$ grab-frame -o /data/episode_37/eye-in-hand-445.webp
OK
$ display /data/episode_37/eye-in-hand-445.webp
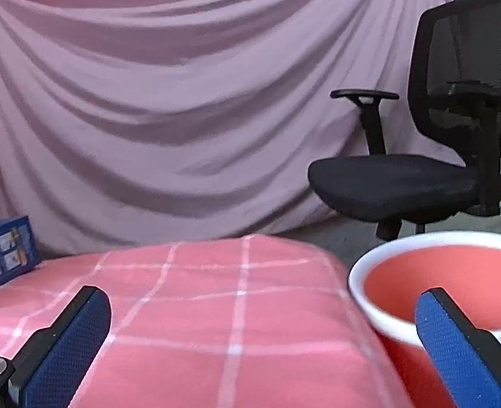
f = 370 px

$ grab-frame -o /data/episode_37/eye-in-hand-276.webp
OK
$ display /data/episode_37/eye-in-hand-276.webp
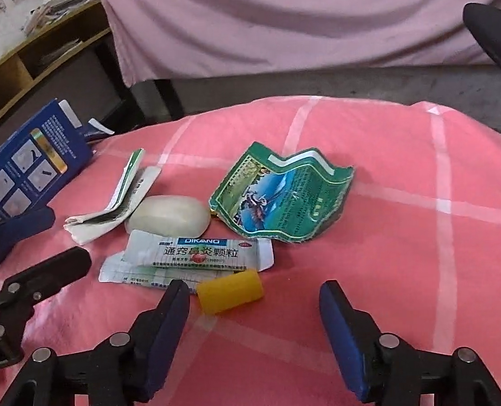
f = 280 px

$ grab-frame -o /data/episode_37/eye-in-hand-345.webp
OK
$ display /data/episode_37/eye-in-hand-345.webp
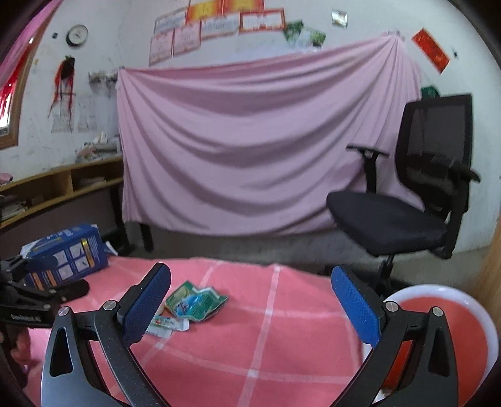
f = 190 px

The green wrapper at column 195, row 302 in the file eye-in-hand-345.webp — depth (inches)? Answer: 8.7 inches
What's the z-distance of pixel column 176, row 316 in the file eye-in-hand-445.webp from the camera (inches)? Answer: 13.0 inches
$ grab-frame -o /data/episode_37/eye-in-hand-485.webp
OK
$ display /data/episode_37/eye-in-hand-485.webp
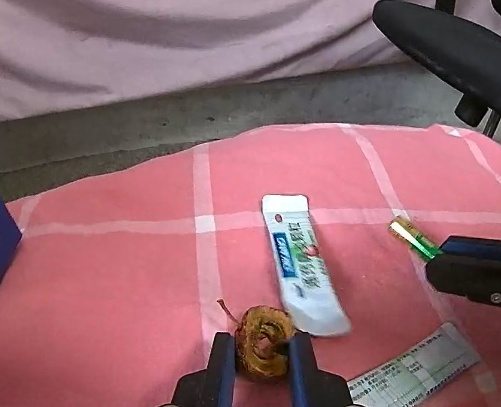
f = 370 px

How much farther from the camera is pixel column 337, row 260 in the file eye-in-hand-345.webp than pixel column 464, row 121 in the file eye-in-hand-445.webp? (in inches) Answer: 7.3 inches
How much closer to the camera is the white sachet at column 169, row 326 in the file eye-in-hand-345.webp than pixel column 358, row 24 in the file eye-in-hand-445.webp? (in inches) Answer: 37.7 inches
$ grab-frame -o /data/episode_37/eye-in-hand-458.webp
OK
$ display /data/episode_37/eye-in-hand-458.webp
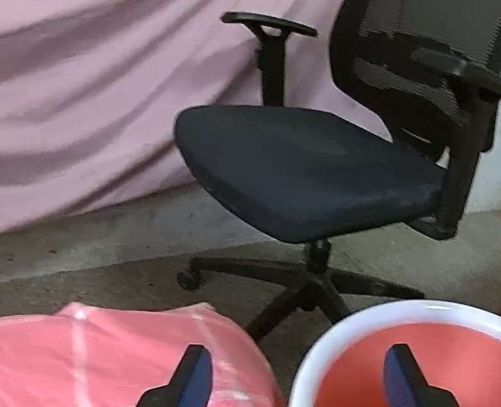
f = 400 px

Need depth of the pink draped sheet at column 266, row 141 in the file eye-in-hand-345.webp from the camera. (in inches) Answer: 35.5 inches
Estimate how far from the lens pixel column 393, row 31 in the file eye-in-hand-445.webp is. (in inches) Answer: 44.1 inches
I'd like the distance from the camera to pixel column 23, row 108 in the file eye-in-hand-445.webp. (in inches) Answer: 43.9 inches
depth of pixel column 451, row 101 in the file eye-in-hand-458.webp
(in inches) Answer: 26.9 inches
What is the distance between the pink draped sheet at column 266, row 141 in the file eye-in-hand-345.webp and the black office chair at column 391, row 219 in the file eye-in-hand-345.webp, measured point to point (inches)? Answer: 26.2 inches
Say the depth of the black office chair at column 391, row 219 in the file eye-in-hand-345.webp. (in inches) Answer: 17.6 inches
